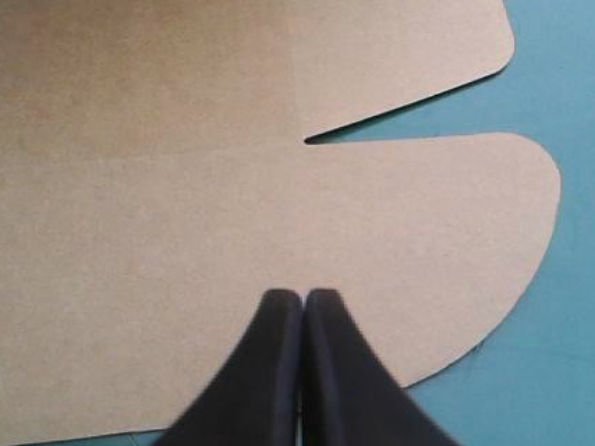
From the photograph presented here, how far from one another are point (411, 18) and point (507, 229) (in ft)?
0.343

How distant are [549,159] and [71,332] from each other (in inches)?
7.55

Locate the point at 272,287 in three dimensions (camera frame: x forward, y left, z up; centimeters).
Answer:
(24.9, 0.9, -2.3)

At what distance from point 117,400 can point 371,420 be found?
168 millimetres

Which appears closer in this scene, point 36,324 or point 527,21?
point 36,324

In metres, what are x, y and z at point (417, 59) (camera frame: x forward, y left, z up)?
(0.293, -0.052, 0.071)

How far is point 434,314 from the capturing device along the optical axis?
24.9cm

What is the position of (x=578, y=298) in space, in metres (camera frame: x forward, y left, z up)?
(0.254, -0.101, -0.027)

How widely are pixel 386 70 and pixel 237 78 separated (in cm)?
6.4

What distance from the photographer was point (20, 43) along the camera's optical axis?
0.285 meters

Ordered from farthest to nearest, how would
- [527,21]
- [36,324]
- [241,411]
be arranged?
1. [527,21]
2. [36,324]
3. [241,411]

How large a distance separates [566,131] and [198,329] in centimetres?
16.7

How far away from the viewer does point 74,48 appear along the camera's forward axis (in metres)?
0.285

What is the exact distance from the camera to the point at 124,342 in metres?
0.239

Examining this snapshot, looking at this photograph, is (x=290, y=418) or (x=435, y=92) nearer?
(x=290, y=418)

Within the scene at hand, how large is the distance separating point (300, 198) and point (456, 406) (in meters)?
0.091

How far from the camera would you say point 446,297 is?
0.251 metres

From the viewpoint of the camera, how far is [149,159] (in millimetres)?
267

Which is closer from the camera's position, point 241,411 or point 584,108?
point 241,411

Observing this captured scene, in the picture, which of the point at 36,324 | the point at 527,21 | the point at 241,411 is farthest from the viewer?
the point at 527,21

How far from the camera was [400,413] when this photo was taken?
0.274ft

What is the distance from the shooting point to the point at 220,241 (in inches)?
10.01

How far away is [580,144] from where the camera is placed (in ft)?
0.918
